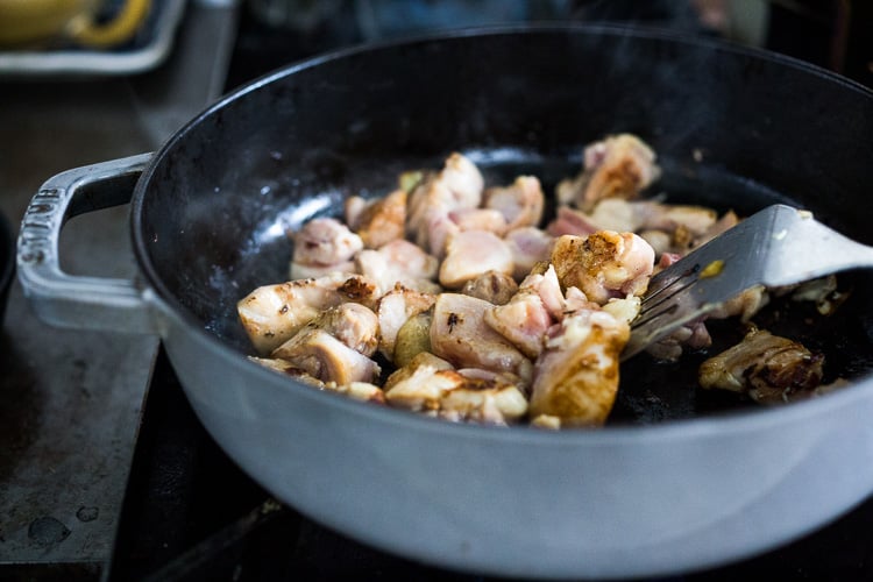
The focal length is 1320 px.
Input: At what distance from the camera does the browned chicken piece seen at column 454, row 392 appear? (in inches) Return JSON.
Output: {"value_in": 17.5}
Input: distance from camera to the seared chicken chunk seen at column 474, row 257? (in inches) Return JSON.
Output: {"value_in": 22.1}
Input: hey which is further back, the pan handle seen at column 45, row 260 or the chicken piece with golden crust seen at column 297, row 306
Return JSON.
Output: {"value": "chicken piece with golden crust"}
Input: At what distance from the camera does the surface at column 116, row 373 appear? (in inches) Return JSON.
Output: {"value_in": 24.3}
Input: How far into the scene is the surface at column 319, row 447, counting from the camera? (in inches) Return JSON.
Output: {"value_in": 16.1}
